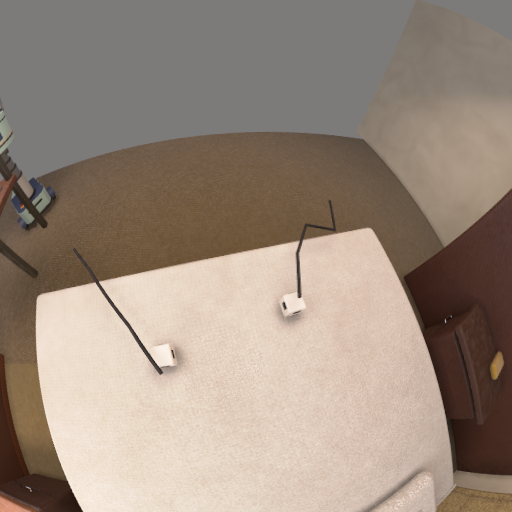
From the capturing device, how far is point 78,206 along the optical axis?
144.7 centimetres

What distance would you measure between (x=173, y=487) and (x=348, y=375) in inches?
36.85

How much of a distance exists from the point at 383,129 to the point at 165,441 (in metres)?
3.665

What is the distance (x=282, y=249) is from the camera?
3.708ft

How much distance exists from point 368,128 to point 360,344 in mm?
3028

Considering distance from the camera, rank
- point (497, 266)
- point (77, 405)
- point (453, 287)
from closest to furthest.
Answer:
point (77, 405), point (497, 266), point (453, 287)

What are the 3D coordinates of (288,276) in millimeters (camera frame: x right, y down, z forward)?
(157, 99, 1061)

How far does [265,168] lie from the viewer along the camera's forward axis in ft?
6.381

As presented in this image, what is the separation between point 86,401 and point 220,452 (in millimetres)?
613

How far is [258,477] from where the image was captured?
585 mm

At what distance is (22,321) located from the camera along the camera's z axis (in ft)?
2.999

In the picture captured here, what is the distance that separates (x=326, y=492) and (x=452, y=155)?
2960 millimetres

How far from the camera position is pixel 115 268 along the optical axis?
49.99 inches

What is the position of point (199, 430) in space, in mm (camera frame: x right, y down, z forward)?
(-224, 692, 666)

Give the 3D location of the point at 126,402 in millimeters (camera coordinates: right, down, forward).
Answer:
(-533, 603, 661)

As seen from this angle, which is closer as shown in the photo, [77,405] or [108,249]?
[77,405]

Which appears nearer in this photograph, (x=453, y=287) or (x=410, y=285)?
(x=453, y=287)

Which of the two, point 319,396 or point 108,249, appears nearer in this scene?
point 319,396

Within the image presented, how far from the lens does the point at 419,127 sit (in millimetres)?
1797

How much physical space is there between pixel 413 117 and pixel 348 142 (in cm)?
98.6

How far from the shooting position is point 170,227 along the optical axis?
4.874 feet

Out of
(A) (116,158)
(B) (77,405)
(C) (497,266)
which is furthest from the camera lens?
(A) (116,158)

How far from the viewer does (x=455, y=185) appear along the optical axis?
63.27 inches
